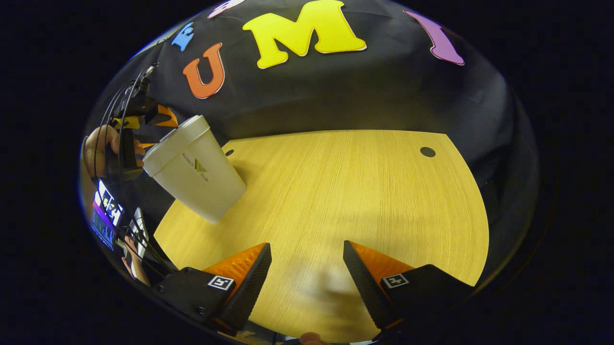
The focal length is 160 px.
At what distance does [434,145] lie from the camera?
1.280 feet

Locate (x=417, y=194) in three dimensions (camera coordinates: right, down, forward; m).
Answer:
(0.258, 0.046, 0.291)

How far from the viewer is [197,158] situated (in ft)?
0.99

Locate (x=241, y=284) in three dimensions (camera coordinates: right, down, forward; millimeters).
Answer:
(-43, 79, 69)

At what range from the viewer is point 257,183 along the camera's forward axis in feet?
1.53

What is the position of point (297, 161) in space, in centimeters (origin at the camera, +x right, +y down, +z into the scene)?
(-3.2, -6.0, 50.0)

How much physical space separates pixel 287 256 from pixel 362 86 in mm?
557

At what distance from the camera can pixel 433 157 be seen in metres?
0.35

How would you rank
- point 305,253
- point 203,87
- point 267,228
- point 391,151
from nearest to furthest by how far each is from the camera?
1. point 305,253
2. point 267,228
3. point 391,151
4. point 203,87

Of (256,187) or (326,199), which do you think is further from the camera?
(256,187)

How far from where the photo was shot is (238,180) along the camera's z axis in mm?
429

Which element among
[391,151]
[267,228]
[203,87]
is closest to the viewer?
[267,228]

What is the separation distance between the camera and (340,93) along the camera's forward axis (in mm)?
423

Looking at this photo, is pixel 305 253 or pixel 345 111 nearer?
pixel 305 253

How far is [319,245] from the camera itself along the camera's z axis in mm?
275

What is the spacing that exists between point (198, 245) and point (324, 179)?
1.449 feet

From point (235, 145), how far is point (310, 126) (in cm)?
42.9

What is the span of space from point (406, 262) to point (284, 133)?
662mm

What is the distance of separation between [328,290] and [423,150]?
510mm

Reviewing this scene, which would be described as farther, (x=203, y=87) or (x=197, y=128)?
(x=203, y=87)

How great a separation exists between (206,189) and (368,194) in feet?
1.34

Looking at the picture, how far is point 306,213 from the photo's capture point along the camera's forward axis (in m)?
0.34

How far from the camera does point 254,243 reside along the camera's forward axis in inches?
12.11
